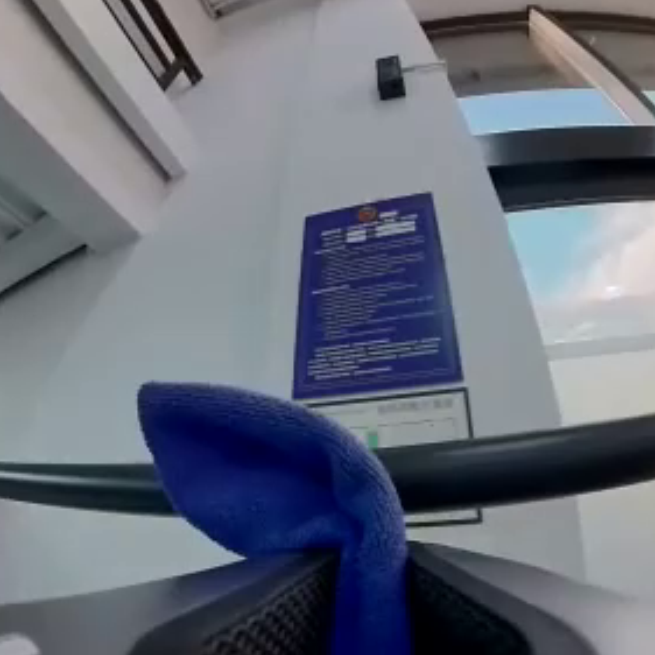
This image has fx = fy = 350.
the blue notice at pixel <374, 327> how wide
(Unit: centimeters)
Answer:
28.5 cm
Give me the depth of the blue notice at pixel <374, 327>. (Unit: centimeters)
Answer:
63.0 cm
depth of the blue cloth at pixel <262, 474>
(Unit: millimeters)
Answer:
107 mm
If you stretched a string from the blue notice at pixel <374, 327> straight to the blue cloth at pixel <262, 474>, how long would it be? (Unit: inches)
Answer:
21.1 in
